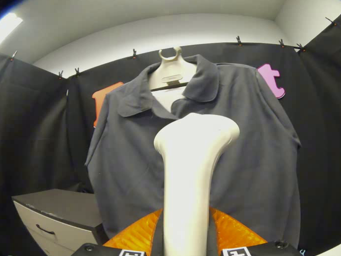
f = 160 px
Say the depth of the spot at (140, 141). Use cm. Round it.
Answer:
34 cm
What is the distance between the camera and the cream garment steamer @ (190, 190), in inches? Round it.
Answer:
4 in
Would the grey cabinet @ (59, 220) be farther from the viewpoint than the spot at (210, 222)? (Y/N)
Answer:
Y
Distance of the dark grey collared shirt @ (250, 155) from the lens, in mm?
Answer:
277 mm
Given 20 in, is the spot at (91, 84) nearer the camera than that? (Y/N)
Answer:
N
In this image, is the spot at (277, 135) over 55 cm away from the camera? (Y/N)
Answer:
N
